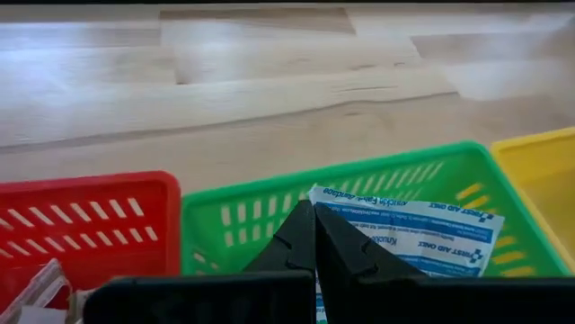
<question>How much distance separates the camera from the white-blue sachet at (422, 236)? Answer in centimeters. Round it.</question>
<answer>about 12 centimeters</answer>
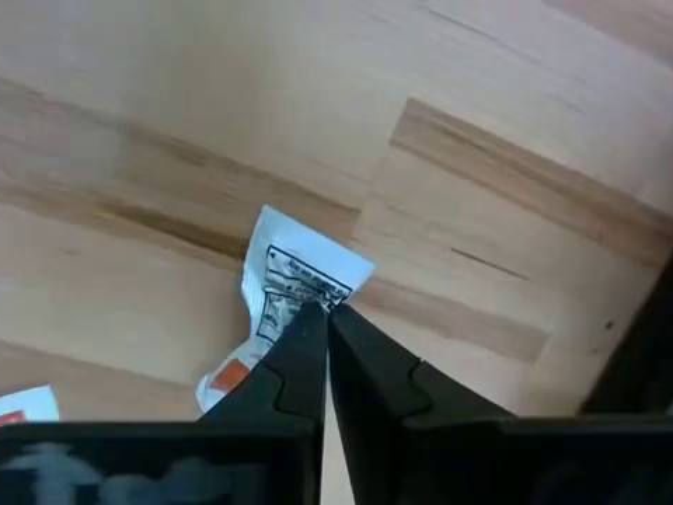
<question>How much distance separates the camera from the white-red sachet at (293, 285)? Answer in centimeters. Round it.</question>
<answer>about 11 centimeters</answer>
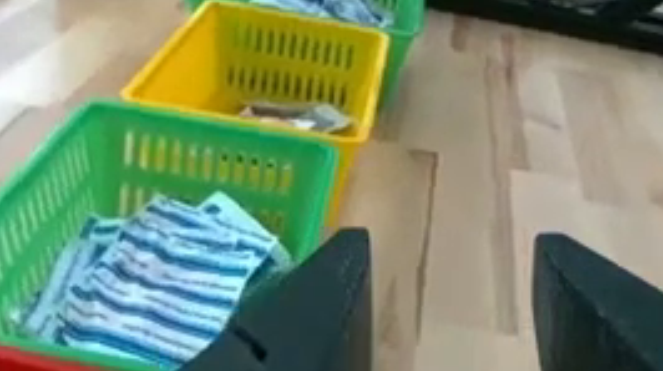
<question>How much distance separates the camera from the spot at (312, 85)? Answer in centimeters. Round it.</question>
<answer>about 51 centimeters</answer>
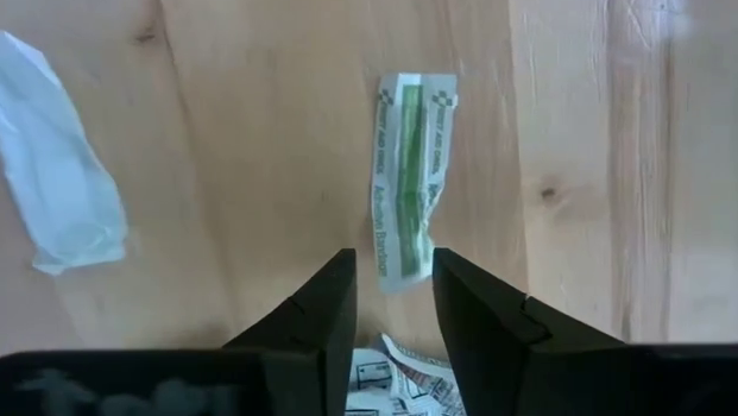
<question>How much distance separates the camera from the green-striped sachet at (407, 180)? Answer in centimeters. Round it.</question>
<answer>about 11 centimeters</answer>
